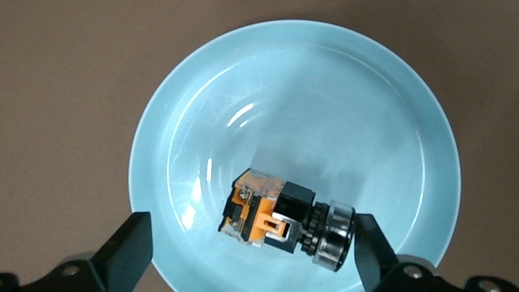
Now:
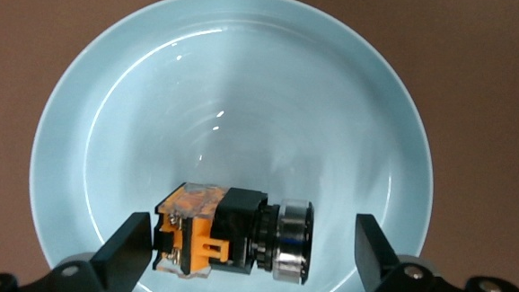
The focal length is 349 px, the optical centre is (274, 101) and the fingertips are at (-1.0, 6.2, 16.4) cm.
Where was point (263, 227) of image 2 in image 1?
[314, 218]
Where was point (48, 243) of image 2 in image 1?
[136, 201]
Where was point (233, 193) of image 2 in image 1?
[290, 186]
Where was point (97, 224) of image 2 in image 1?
[171, 192]
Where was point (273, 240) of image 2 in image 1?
[321, 230]
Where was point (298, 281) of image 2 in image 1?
[333, 269]
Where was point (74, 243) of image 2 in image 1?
[152, 203]
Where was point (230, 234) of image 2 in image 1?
[288, 217]
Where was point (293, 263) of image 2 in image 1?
[333, 253]
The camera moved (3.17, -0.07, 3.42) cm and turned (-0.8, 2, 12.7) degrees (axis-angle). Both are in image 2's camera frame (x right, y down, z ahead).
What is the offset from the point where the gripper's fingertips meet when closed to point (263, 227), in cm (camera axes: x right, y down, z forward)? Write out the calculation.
In image 1: (314, 218)
Lens distortion: small
Without the rotation = (314, 218) rotated by (0.8, -2, -12.7) degrees = (326, 202)
Shift in x = 326 - 263 = 63 px
Pixels from centre = 326 - 274 = 52 px
Depth = (focal length * move right - pixels from centre * move ahead) / shift = (349 * 3.17 - 52 * 3.42) / 63 = (1106.33 - 177.84) / 63 = 928.49 / 63 = 14.7 cm
Right of the camera = (x - centre x) * depth / focal length = (263 - 274) * 14.7 / 349 = -0.5 cm
Down from the camera = (y - centre y) * depth / focal length = (227 - 101) * 14.7 / 349 = 5.3 cm
Offset = (right, down, depth) - fingertips = (-0.5, 5.3, 14.7) - (-1.0, 6.2, 16.4) = (0.5, -0.9, -1.7) cm
Between the fingers? yes
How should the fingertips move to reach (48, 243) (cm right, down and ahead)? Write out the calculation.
In image 1: (136, 201)
Lens distortion: small
Without the rotation = (136, 201) rotated by (0.8, -2, -12.7) degrees = (148, 227)
Shift in x = 148 - 48 = 100 px
Pixels from centre = 148 - 274 = -126 px
Depth = (focal length * move right - pixels from centre * move ahead) / shift = (349 * 3.17 - (-126) * 3.42) / 100 = (1106.33 - (-430.92)) / 100 = 1537.25 / 100 = 15.4 cm
Right of the camera = (x - centre x) * depth / focal length = (48 - 274) * 15.4 / 349 = -10.0 cm
Down from the camera = (y - centre y) * depth / focal length = (243 - 101) * 15.4 / 349 = 6.3 cm
Offset = (right, down, depth) - fingertips = (-10.0, 6.3, 15.4) - (-1.0, 6.2, 16.4) = (-9.0, 0.1, -1.0) cm
Between the fingers? no
